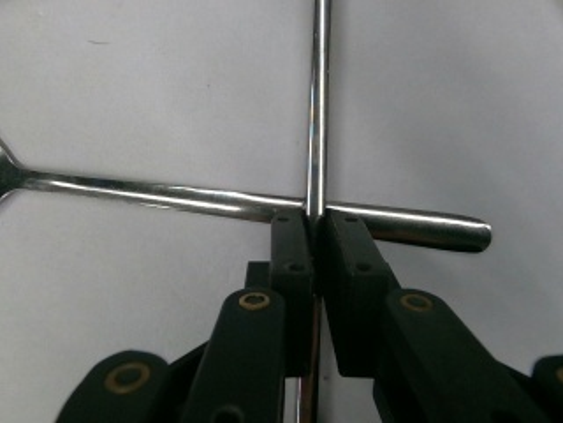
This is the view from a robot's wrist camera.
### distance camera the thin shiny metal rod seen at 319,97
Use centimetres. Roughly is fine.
10 cm

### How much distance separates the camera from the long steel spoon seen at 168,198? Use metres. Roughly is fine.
0.11 m

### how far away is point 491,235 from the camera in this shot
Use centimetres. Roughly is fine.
11 cm

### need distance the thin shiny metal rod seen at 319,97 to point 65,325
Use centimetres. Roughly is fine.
10 cm

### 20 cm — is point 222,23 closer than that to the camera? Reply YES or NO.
YES

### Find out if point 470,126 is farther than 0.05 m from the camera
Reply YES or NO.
YES

